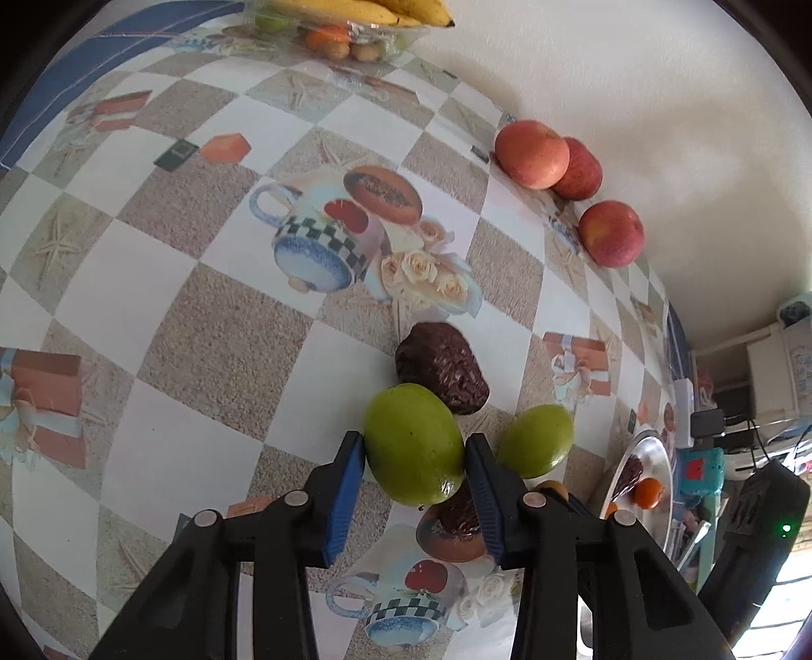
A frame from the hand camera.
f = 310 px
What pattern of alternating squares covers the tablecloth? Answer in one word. Checkered
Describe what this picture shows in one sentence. A black gripper holds a green fruit above a table with a printed cloth, with dark wrinkled dates, another green fruit, red apples, bananas and a metal dish of small fruit around it.
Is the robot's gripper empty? No, it has a green fruit between its fingers.
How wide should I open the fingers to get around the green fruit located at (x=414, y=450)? 3.6 cm
